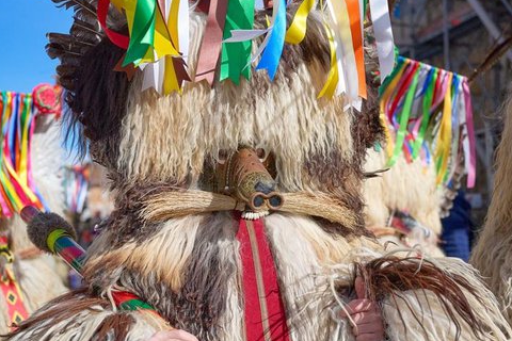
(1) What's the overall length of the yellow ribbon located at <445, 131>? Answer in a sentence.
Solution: At full length, the yellow ribbon located at <445, 131> measures close to 0.31 m.
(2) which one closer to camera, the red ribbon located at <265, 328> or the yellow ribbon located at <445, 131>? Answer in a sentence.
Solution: Of the red ribbon located at <265, 328> and the yellow ribbon located at <445, 131>, the shallower in depth is the red ribbon.
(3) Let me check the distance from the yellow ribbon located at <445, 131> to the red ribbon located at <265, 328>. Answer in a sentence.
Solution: The direct distance between the yellow ribbon located at <445, 131> and the red ribbon located at <265, 328> works out to 1.46 m.
